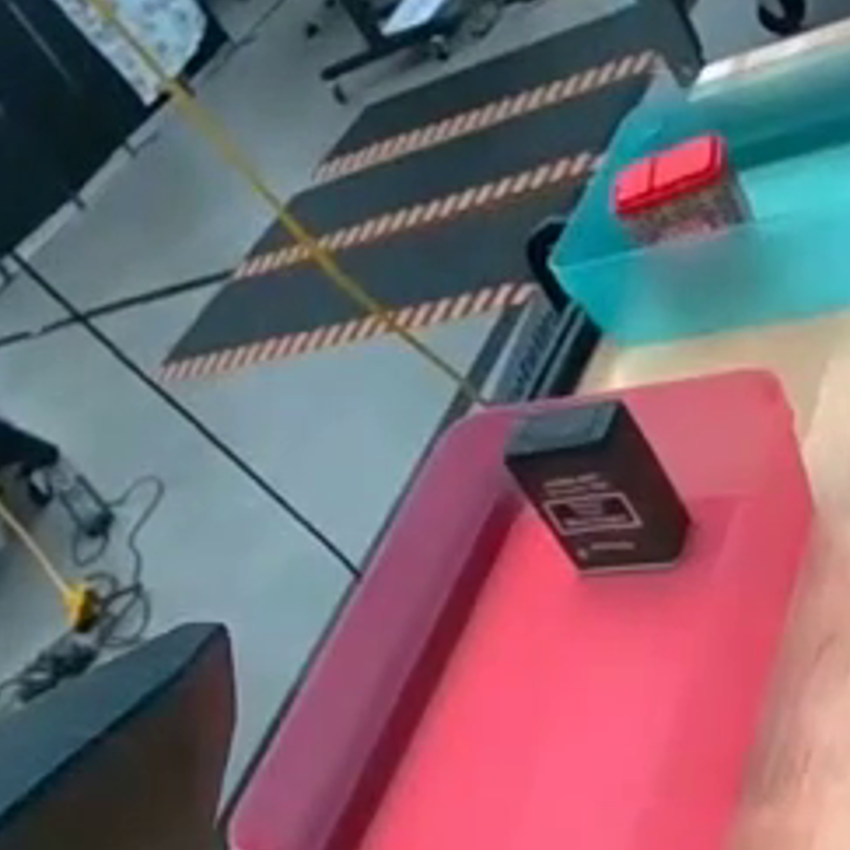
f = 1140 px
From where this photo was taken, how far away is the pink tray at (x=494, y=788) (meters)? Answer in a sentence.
Looking through the camera, the pink tray at (x=494, y=788) is about 0.490 m away.
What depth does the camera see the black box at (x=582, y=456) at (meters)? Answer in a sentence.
From where the picture was taken, the black box at (x=582, y=456) is about 0.500 m away.
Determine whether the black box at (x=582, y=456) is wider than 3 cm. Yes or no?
yes
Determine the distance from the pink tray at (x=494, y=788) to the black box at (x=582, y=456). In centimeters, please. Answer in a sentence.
The Euclidean distance from the pink tray at (x=494, y=788) to the black box at (x=582, y=456) measures 14.9 cm.
